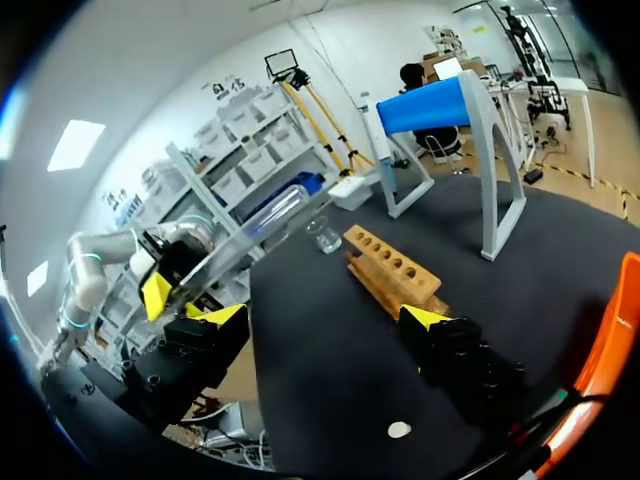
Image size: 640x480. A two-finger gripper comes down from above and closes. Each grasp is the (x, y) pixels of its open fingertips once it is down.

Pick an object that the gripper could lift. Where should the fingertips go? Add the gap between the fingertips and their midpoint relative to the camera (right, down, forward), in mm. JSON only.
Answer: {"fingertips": [[381, 285], [403, 253]], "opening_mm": 66, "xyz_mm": [110, 56, 319]}

